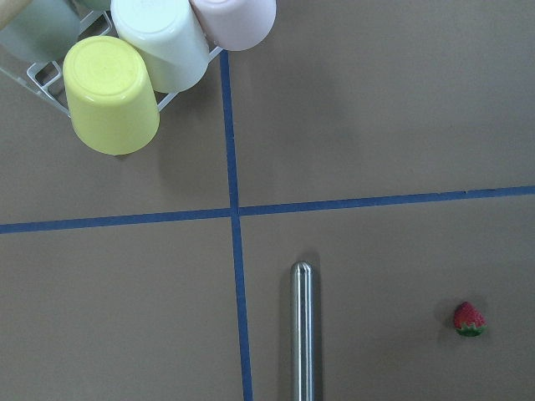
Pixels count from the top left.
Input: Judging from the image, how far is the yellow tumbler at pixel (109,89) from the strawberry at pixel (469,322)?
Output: Around 408 millimetres.
